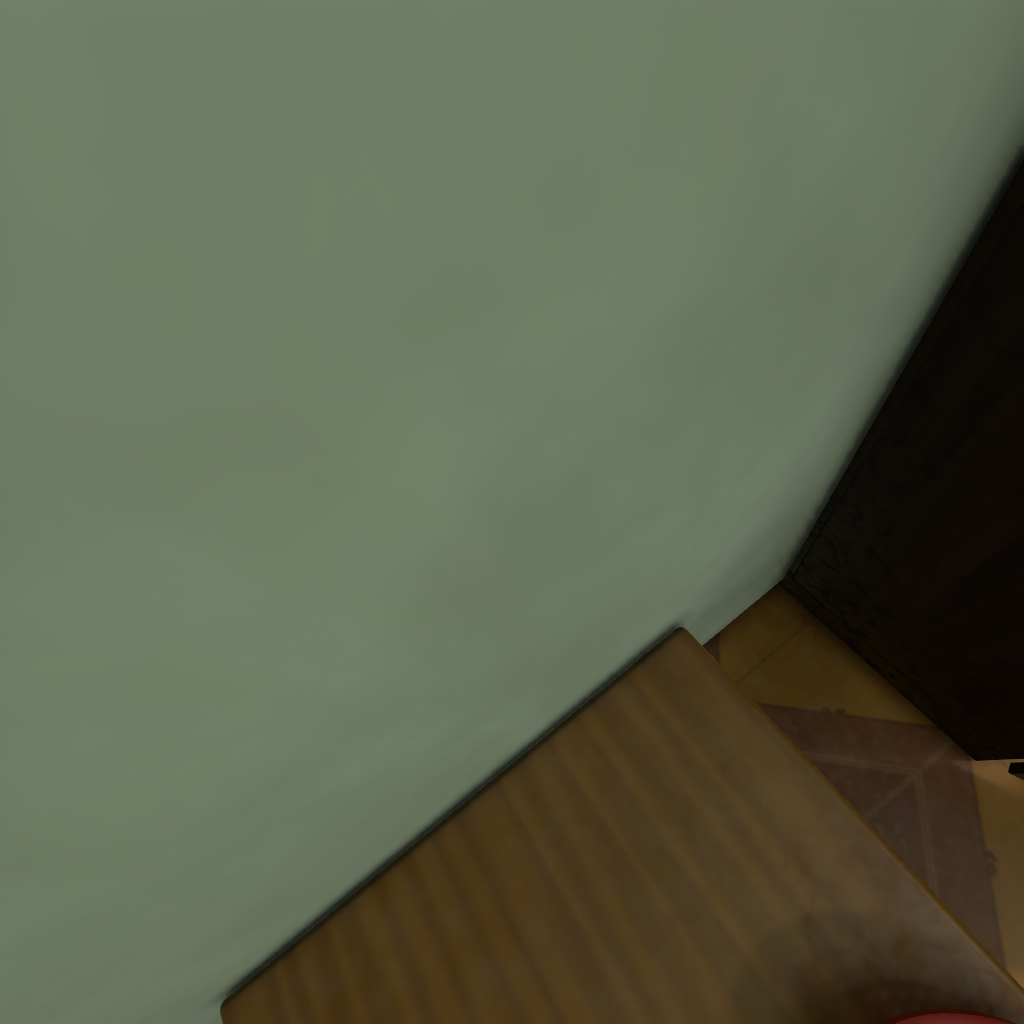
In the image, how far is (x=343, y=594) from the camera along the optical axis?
254 mm

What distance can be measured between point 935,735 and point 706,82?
1191mm

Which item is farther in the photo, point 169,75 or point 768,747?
point 768,747

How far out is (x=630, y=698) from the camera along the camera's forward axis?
0.75m

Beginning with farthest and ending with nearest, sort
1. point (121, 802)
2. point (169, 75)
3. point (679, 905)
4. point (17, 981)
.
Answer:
point (679, 905)
point (17, 981)
point (121, 802)
point (169, 75)

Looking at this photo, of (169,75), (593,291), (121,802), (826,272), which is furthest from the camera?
(826,272)

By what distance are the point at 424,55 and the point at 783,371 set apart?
0.33 metres

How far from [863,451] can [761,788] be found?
441 millimetres

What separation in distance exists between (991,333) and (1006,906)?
3.151ft

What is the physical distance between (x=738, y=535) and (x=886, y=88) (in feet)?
1.55

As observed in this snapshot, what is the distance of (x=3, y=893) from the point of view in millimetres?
261

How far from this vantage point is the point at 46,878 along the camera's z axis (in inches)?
10.79

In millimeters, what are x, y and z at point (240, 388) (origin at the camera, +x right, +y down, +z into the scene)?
(-79, -36, 155)

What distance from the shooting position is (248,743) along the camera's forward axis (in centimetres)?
29.9

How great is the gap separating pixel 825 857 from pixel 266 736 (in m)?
0.66

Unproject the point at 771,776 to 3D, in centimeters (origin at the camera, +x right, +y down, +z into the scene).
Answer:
(32.8, 33.4, 67.0)

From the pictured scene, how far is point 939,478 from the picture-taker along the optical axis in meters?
0.59

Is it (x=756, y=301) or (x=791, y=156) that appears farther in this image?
(x=756, y=301)

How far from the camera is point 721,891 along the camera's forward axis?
0.63 metres

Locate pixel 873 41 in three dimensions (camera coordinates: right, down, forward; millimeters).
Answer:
(141, -184, 207)

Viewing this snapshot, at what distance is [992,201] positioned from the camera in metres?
0.39

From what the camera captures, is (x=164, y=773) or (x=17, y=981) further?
(x=17, y=981)

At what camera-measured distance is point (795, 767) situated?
667mm
